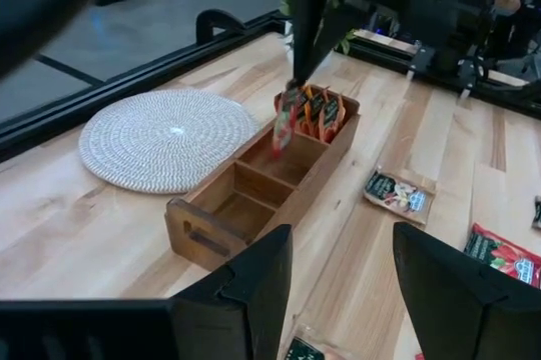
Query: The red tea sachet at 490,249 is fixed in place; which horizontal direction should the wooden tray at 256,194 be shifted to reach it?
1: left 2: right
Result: 2
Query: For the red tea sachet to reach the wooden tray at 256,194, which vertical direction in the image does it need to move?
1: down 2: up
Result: 2
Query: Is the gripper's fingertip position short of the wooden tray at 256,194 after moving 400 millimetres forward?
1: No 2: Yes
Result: 1
